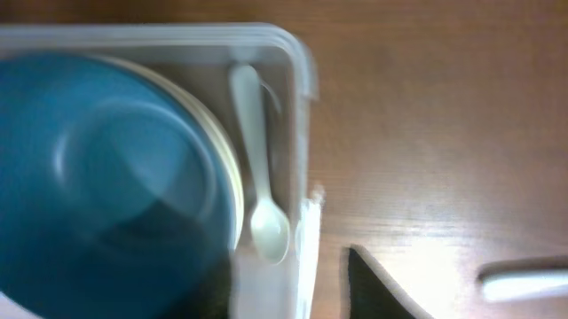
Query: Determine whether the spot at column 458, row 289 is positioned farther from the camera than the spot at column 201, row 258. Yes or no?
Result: yes
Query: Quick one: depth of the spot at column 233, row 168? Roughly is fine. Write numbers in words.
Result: one hundred sixty-eight millimetres
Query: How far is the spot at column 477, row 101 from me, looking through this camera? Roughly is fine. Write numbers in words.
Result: two hundred fifteen millimetres
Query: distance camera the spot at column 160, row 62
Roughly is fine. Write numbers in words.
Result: two hundred twenty-two millimetres
